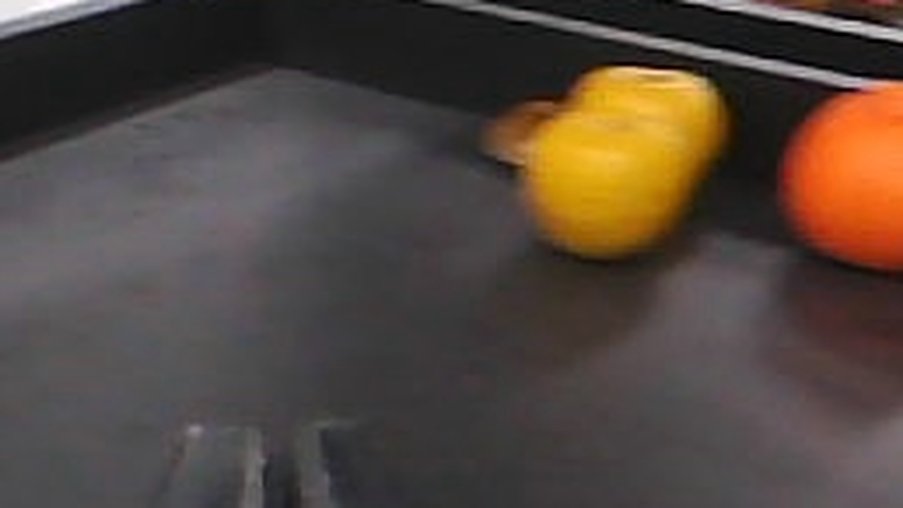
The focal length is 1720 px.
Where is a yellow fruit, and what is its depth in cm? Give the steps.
Location: (603, 176)
Edges: (523, 185), (694, 185)
Size in pixels = 694 − 523 = 171 px
Actual size ≈ 8.9 cm
Depth = focal length × actual size ÷ size in pixels = 1720 × 8.9 ÷ 171 = 89.5 cm
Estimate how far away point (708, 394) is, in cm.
76.4
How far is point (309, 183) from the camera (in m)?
0.995
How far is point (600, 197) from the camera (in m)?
0.871
